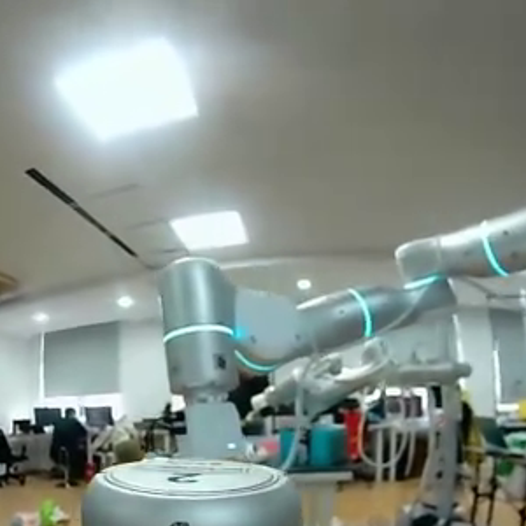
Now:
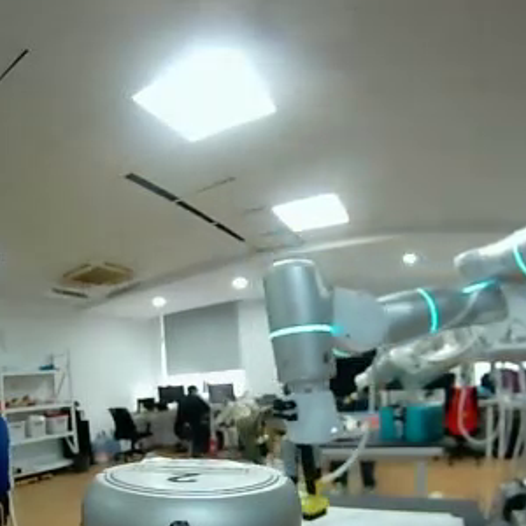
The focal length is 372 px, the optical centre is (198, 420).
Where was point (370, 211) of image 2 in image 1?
[268, 231]
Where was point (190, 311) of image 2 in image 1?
[71, 330]
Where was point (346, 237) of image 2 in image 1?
[240, 259]
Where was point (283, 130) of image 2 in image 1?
[198, 138]
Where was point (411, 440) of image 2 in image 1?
[315, 465]
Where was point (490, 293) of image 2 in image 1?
[439, 289]
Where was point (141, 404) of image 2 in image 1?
[16, 425]
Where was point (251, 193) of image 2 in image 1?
[151, 204]
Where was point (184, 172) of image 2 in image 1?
[87, 174]
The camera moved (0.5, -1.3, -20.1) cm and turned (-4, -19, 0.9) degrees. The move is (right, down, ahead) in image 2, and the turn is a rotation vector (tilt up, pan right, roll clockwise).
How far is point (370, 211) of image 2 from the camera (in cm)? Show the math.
Match in image 1: (268, 231)
Lens distortion: too large to triangulate
Depth ≈ 284.4 cm
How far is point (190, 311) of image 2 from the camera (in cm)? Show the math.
Match in image 1: (71, 330)
Lens distortion: too large to triangulate
Depth ≈ 587.4 cm
